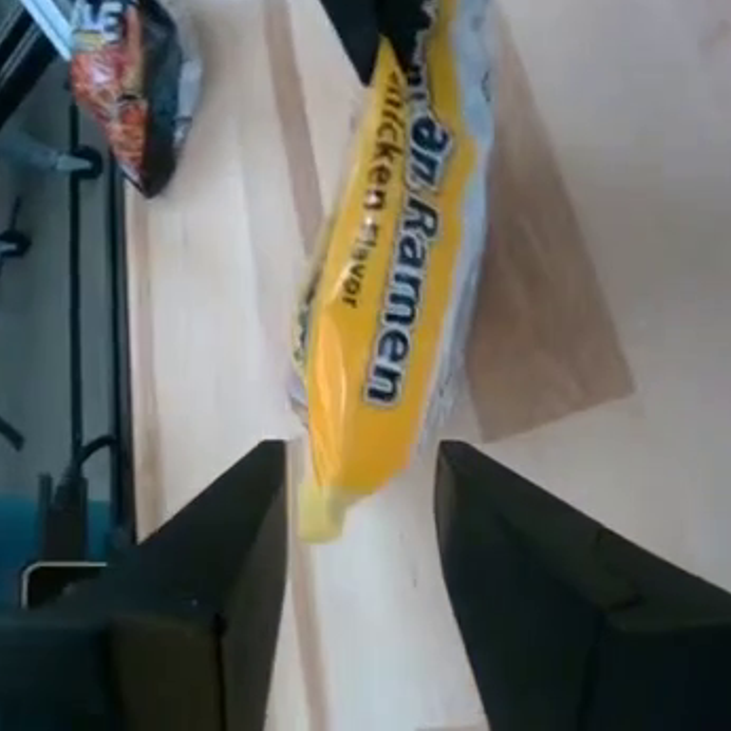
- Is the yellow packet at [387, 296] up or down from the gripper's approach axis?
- Up.
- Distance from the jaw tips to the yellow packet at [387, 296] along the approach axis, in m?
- 0.023 metres.
